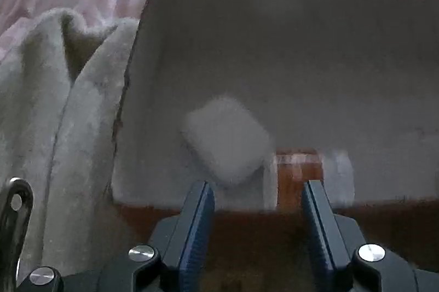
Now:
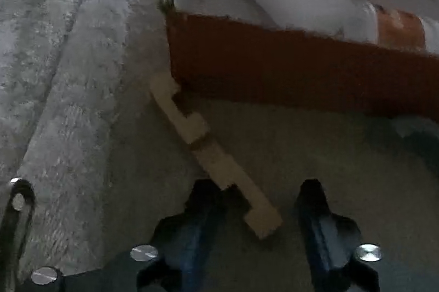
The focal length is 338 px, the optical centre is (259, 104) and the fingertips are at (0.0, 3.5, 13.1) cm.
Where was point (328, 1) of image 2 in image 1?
[250, 147]
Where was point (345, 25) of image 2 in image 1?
[265, 166]
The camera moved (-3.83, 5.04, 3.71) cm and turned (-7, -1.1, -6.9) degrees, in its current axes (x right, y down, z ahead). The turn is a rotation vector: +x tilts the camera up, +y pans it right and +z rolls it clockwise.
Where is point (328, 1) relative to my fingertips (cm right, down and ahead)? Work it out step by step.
In image 1: (250, 147)
Lens distortion: small
With the camera's turn undone = (250, 147) rotated by (7, 1.1, 6.9) degrees = (254, 105)
Disparity in y = 105 - 1 = 104 px
Pixels from centre = 105 - 104 = 1 px
Depth = (focal length * move down - pixels from centre * move ahead) / disparity = (338 * 5.04 - 1 * 3.71) / 104 = (1703.52 - 3.71) / 104 = 1699.81 / 104 = 16.3 cm
Right of the camera ~ 3.5 cm
Down from the camera ~ -5.2 cm
Offset = (right, down, depth) - fingertips = (3.5, -5.2, 16.3) - (0.0, 3.5, 13.1) = (3.5, -8.7, 3.2) cm
Between the fingers? no
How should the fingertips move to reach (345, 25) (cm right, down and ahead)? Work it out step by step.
In image 1: (265, 166)
Lens distortion: small
With the camera's turn undone = (265, 166) rotated by (7, 1.1, 6.9) degrees = (266, 125)
Disparity in y = 125 - 25 = 100 px
Pixels from centre = 125 - 104 = 21 px
Depth = (focal length * move down - pixels from centre * move ahead) / disparity = (338 * 5.04 - 21 * 3.71) / 100 = (1703.52 - 77.91) / 100 = 1625.61 / 100 = 16.3 cm
Right of the camera ~ 4.3 cm
Down from the camera ~ -3.9 cm
Offset = (right, down, depth) - fingertips = (4.3, -3.9, 16.3) - (0.0, 3.5, 13.1) = (4.3, -7.4, 3.2) cm
Between the fingers? no
